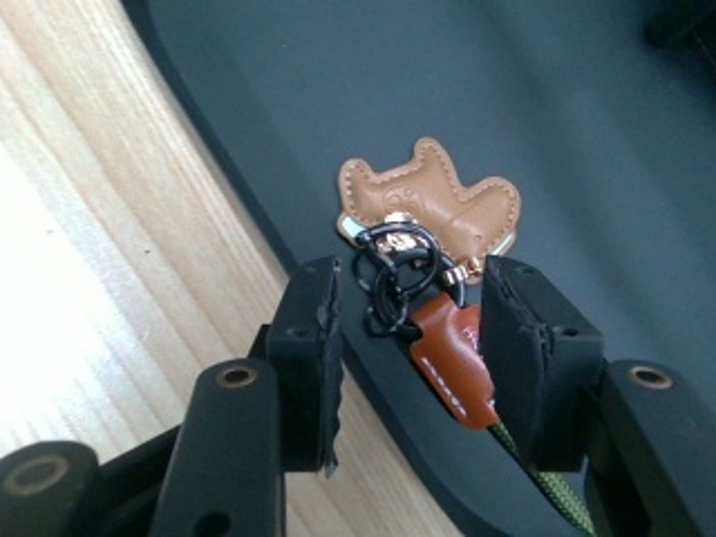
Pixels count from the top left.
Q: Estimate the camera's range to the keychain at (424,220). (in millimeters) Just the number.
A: 151
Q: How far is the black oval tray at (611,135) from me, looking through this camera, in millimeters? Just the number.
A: 156
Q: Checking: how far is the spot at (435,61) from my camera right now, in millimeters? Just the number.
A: 157
